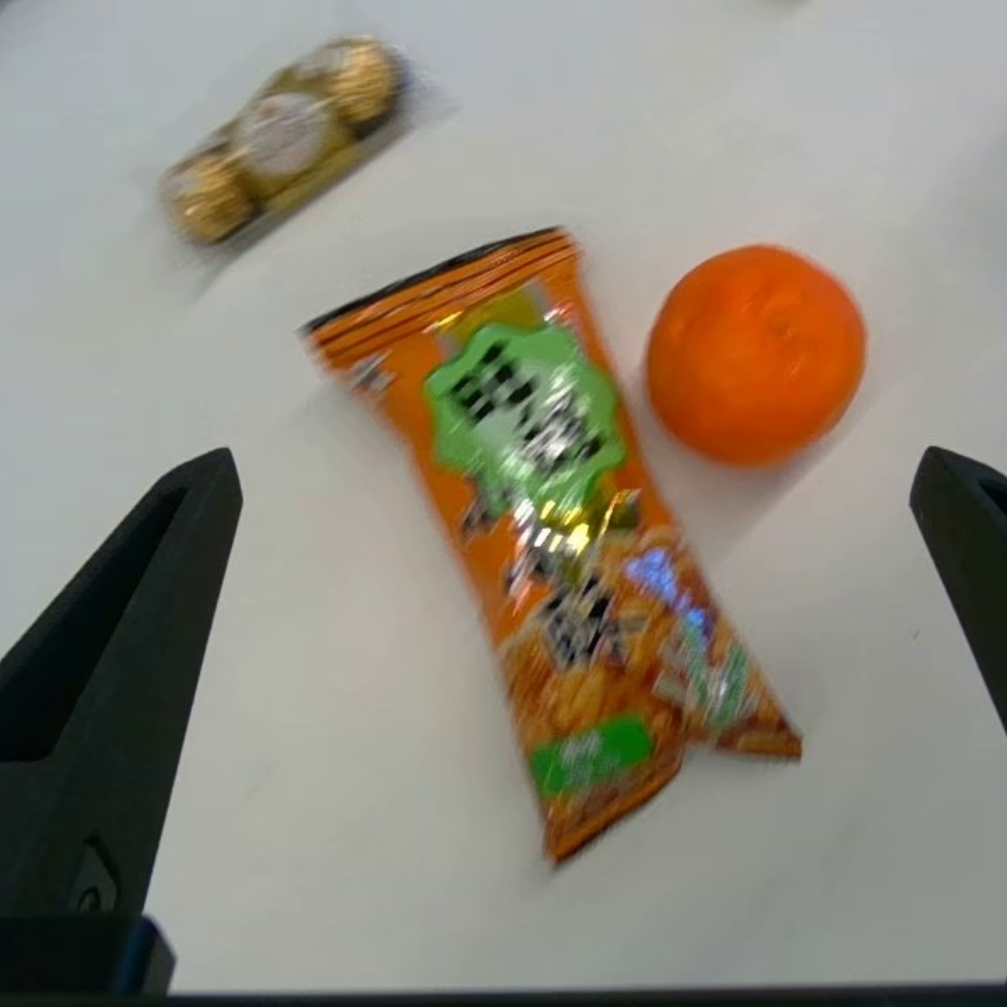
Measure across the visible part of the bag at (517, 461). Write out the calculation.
True size ~ 21.0 cm
Opposite edges: (429, 268), (665, 786)
Size in pixels = sqrt((665 - 429)**2 + (786 - 268)**2) = 569 px
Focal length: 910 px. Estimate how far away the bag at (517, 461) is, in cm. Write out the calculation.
Depth = focal length * true size / size in pixels = 910 * 21.0 / 569 = 33.6 cm
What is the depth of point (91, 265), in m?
0.39
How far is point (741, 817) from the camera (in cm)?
34.2
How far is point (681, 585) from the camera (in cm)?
31.2
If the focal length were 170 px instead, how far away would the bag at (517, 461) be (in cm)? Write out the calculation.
Depth = focal length * true size / size in pixels = 170 * 21.0 / 569 = 6.3 cm
